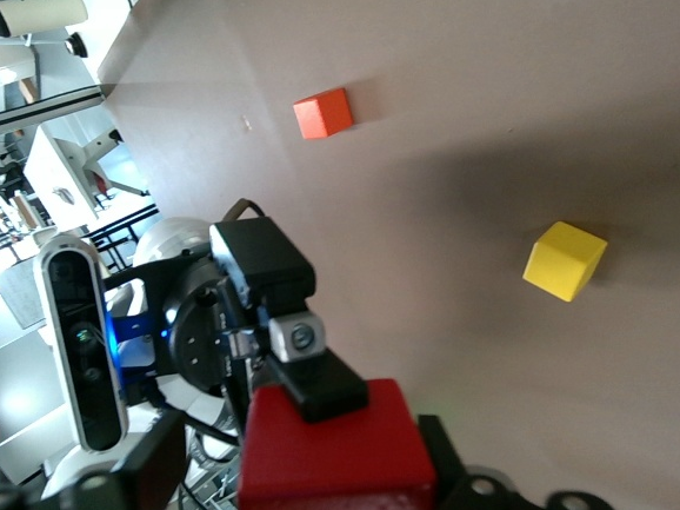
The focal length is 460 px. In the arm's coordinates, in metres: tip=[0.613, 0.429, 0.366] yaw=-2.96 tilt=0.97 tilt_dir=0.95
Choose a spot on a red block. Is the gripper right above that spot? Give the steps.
Red block: pixel (348, 478)
Going straight down, the gripper lands at: (650, 121)
Gap right in the image ≈ 0.032 m (measured parallel to the ground, though from here the point appears left of the landing spot)
Gap up in the image ≈ 0.030 m (measured parallel to the ground, though from here the point appears below the landing spot)
Image right, in the arm's axes = (cos(yaw), sin(yaw)) = (cos(-2.96), sin(-2.96)) = (-0.984, -0.181)
Image up, in the arm's axes = (-sin(yaw), cos(yaw)) = (0.181, -0.984)
Move = gap right × image right + gap up × image up = 0.032 × (-0.984, -0.181) + 0.030 × (0.181, -0.984) = (-0.026, -0.035) m
Goal = tip + move = (0.613, 0.429) + (-0.026, -0.035) = (0.587, 0.394) m
Distance to move = √((-0.026)² + (-0.035)²) = 0.044 m
Lined up (within 0.02 m)? 0.044 ≥ 0.02, so no
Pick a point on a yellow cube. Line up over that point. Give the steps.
Yellow cube: pixel (565, 255)
Going straight down, the gripper lands at: (650, 121)
Gap right in the image ≈ -0.009 m
Gap up in the image ≈ -0.115 m
Image right, in the arm's axes = (cos(yaw), sin(yaw)) = (cos(-2.96), sin(-2.96)) = (-0.984, -0.181)
Image up, in the arm's axes = (-sin(yaw), cos(yaw)) = (0.181, -0.984)
Move = gap right × image right + gap up × image up = -0.009 × (-0.984, -0.181) + (-0.115) × (0.181, -0.984) = (-0.012, 0.115) m
Goal = tip + move = (0.613, 0.429) + (-0.012, 0.115) = (0.601, 0.544) m
Distance to move = √((-0.012)² + 0.115²) = 0.116 m
Lined up before moving (within 0.02 m)? 0.116 ≥ 0.02, so no
